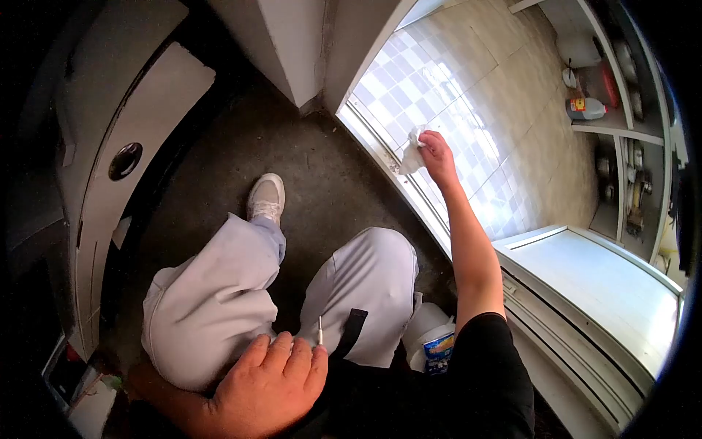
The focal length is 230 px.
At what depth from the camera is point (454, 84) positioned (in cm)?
59.0

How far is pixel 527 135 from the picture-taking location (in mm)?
687

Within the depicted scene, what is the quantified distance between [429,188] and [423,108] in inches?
9.75

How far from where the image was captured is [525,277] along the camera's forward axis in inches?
20.06

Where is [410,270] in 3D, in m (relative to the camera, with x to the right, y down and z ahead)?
(0.109, 0.092, 0.392)

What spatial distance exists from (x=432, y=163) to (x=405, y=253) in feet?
0.673

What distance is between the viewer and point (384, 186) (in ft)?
2.143

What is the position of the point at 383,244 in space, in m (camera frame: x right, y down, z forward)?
(0.058, 0.042, 0.386)

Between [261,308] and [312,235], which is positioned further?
[312,235]

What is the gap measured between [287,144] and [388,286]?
0.447 meters

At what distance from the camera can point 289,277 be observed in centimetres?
67.6

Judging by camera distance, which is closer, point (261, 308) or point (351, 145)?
point (261, 308)

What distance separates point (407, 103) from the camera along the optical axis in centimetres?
58.5

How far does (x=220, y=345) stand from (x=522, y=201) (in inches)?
41.96

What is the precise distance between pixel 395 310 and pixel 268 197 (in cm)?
40.8

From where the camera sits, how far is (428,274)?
28.76 inches

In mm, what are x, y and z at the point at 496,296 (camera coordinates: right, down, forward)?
(247, 130, 308)

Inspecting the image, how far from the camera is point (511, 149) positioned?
681 mm

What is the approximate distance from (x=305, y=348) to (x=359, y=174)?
19.37 inches

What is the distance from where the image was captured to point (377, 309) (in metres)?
0.349
